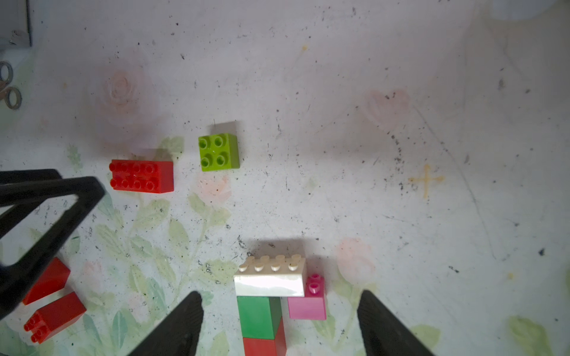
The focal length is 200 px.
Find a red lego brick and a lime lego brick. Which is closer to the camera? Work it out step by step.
Red lego brick: pixel (137, 176), depth ~ 20.9 cm
Lime lego brick: pixel (218, 146), depth ~ 18.2 cm
Depths: 18.2 < 20.9
Answer: lime lego brick
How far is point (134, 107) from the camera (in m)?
0.228
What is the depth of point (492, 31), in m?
0.145
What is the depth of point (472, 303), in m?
0.165
